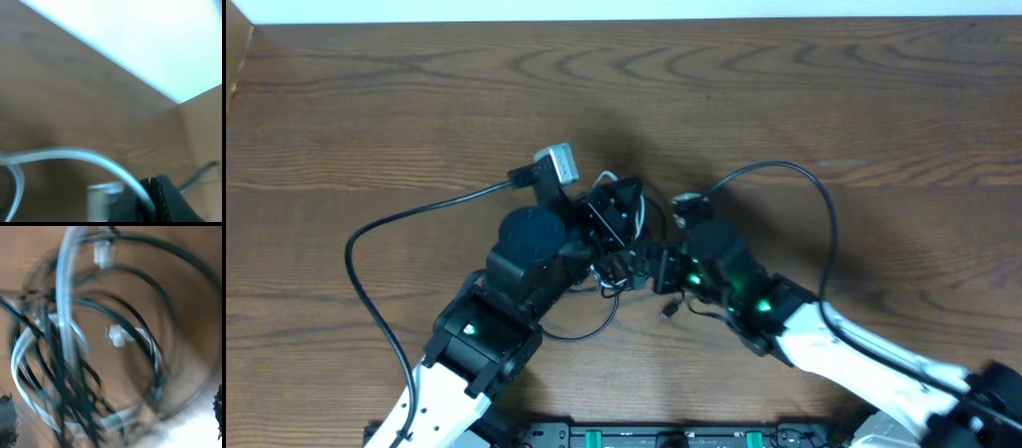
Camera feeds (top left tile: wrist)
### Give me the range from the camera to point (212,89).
78.3 centimetres

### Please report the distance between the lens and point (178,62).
66.9 centimetres

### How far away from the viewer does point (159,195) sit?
7.3 centimetres

